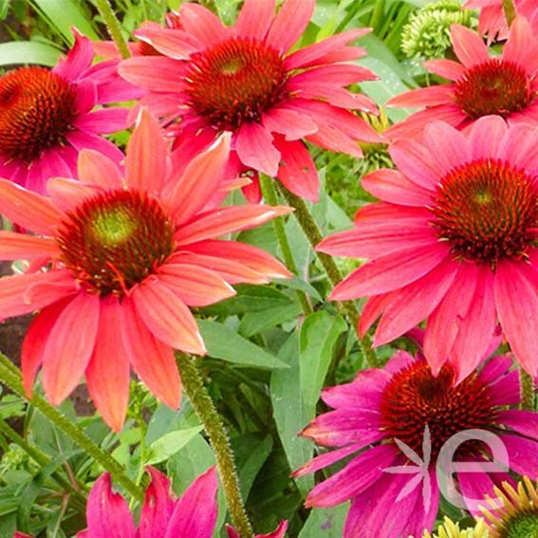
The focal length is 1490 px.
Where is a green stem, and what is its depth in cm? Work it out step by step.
Position in the image: (328, 267)
Edges: (279, 183), (376, 365)
Span in pixels = sqrt((376 - 279)**2 + (365 - 183)**2) = 206 px
True span ~ 7.4 cm
Depth = focal length * true span / span in pixels = 1490 * 7.4 / 206 = 53.5 cm
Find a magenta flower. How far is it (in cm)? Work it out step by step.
Position in the image: (452, 243)
Edges: (435, 372), (478, 120)
Span in pixels = sqrt((478 - 435)**2 + (372 - 120)**2) = 256 px
True span ~ 8.0 cm
Depth = focal length * true span / span in pixels = 1490 * 8.0 / 256 = 46.6 cm
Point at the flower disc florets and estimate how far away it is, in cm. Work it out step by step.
Position in the image: (116, 240)
Edges: (64, 262), (167, 218)
Span in pixels = sqrt((167 - 64)**2 + (262 - 218)**2) = 112 px
True span ~ 3.4 cm
Depth = focal length * true span / span in pixels = 1490 * 3.4 / 112 = 45.2 cm
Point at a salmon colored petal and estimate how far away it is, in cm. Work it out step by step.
Position in the image: (109, 367)
Edges: (107, 298), (114, 431)
Span in pixels = sqrt((114 - 107)**2 + (431 - 298)**2) = 133 px
True span ~ 3.8 cm
Depth = focal length * true span / span in pixels = 1490 * 3.8 / 133 = 42.6 cm
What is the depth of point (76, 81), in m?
0.596
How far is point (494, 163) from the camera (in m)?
0.483
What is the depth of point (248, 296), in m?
0.597
